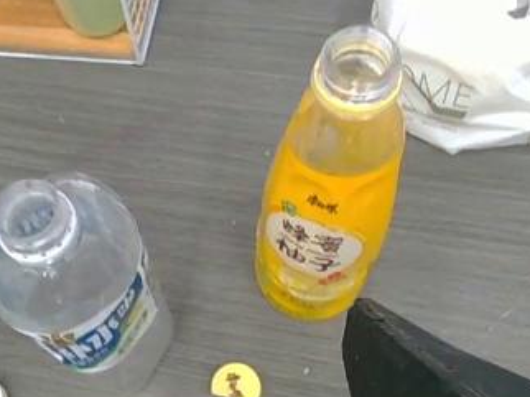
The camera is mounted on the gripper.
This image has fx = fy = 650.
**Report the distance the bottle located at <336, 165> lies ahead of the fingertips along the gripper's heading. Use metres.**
~0.097 metres.

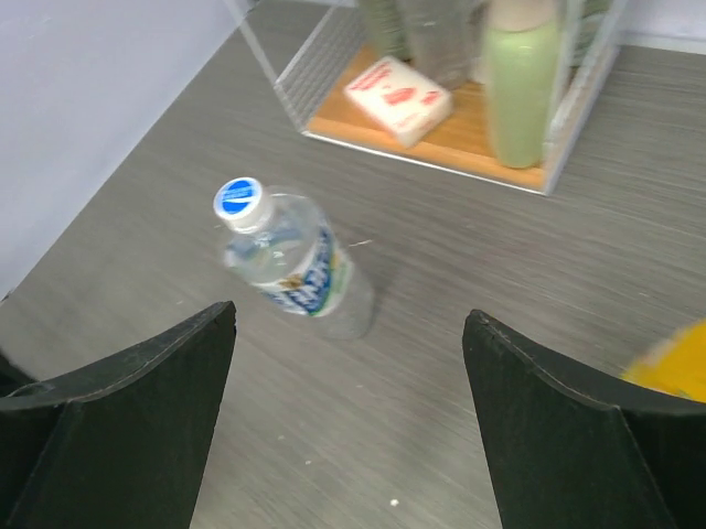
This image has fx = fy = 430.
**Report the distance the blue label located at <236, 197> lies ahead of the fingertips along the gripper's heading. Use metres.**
~0.112 metres.

